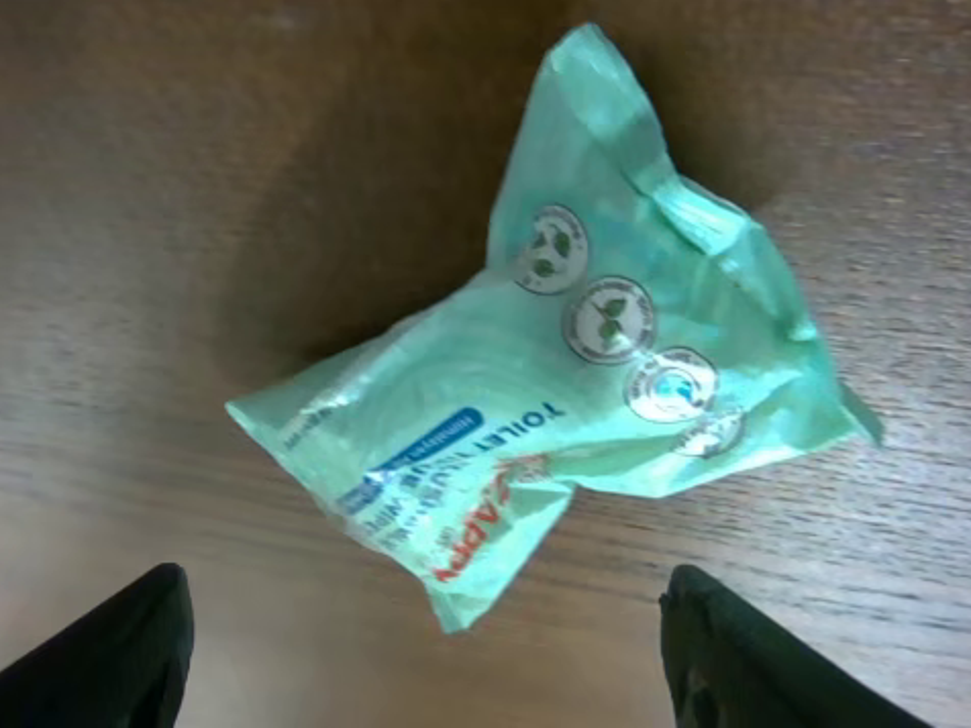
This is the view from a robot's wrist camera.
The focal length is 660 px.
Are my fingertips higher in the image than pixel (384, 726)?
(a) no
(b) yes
b
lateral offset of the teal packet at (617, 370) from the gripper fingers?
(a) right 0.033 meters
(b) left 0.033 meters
a
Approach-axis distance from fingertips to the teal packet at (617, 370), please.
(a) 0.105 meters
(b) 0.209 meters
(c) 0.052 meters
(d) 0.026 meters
d
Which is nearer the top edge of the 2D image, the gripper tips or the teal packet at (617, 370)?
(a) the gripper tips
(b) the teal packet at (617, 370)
b
